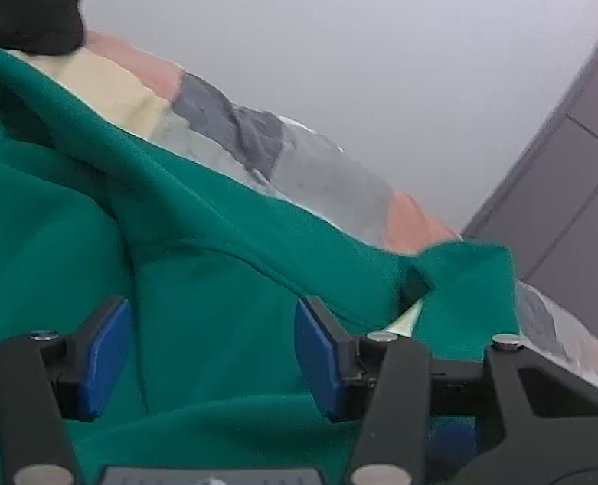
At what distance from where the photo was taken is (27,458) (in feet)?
0.211

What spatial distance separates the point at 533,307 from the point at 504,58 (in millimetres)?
1239

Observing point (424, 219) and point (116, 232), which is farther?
point (424, 219)

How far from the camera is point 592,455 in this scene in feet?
0.215

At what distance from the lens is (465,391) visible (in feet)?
0.331

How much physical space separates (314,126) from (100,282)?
159.2cm

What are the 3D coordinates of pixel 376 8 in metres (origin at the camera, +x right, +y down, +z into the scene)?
(0.257, -0.721, 1.691)

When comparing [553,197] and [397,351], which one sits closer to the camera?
[397,351]

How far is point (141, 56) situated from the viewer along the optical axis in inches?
28.89

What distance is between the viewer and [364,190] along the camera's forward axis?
771mm

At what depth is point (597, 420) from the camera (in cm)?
7.2

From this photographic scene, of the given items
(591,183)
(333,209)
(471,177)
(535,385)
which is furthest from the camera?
(471,177)

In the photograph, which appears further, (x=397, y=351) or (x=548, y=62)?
(x=548, y=62)

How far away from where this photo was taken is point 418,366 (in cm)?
9.8

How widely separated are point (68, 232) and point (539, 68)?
6.347 ft

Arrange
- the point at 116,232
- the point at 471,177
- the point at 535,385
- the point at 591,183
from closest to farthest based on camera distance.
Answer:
the point at 535,385 < the point at 116,232 < the point at 591,183 < the point at 471,177

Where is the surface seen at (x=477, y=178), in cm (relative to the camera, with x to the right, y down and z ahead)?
(65.7, -22.2, 203.8)

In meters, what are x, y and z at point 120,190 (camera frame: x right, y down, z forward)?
(-0.119, -0.034, 0.372)

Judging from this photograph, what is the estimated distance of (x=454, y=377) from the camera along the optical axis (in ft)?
0.331

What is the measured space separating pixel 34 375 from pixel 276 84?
5.766 feet

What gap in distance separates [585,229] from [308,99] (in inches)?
38.82

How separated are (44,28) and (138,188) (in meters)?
0.335

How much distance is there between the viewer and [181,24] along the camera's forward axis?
162.7 centimetres
